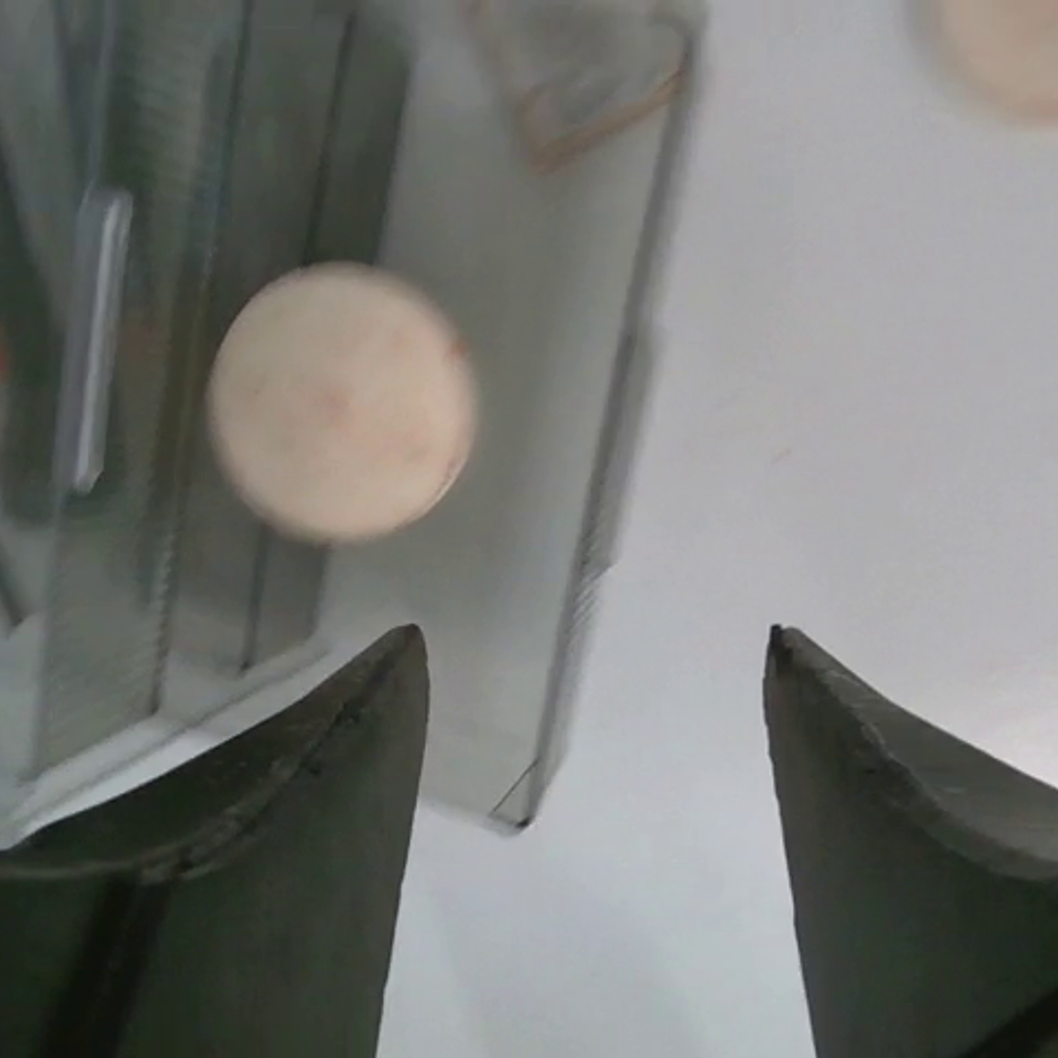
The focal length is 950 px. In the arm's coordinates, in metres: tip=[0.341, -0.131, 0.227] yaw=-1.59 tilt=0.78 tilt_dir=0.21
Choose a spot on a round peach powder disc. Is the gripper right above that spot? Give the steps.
Round peach powder disc: pixel (342, 386)
Spot straight below the gripper: (725, 507)
Error right in the picture ≈ -0.113 m
Error up in the picture ≈ 0.046 m
Picture right, in the arm's axes = (cos(yaw), sin(yaw)) = (cos(-1.59), sin(-1.59)) = (-0.019, -1.000)
Picture up, in the arm's axes = (-sin(yaw), cos(yaw)) = (1.000, -0.019)
Move = error right · picture right + error up · picture up = -0.113 · (-0.019, -1.000) + 0.046 · (1.000, -0.019) = (0.048, 0.112) m
Goal = tip + move = (0.341, -0.131) + (0.048, 0.112) = (0.389, -0.019) m
Distance to move = √(0.048² + 0.112²) = 0.122 m
Lined up (within 0.02 m)? 0.122 ≥ 0.02, so no
